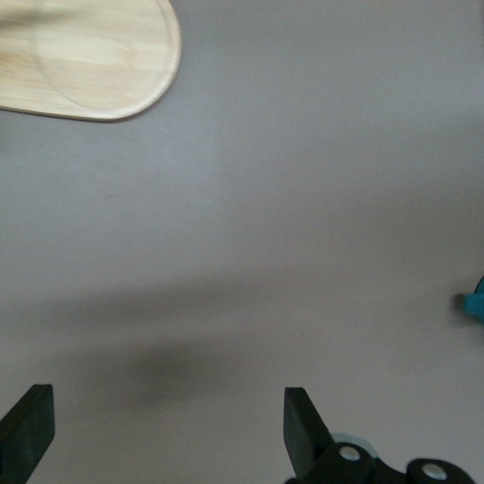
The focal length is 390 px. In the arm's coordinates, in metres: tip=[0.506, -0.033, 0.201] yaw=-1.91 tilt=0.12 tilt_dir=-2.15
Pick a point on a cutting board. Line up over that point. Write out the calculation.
Cutting board: pixel (85, 59)
Where the gripper would land: (158, 287)
Gap right in the image ≈ -0.059 m
Gap up in the image ≈ 0.204 m
Image right, in the arm's axes = (cos(yaw), sin(yaw)) = (cos(-1.91), sin(-1.91)) = (-0.333, -0.943)
Image up, in the arm's axes = (-sin(yaw), cos(yaw)) = (0.943, -0.333)
Move = gap right · image right + gap up · image up = -0.059 · (-0.333, -0.943) + 0.204 · (0.943, -0.333) = (0.212, -0.012) m
Goal = tip + move = (0.506, -0.033) + (0.212, -0.012) = (0.718, -0.045) m
Distance to move = √(0.212² + (-0.012)²) = 0.212 m
Lined up already (within 0.02 m)? 0.212 ≥ 0.02, so no
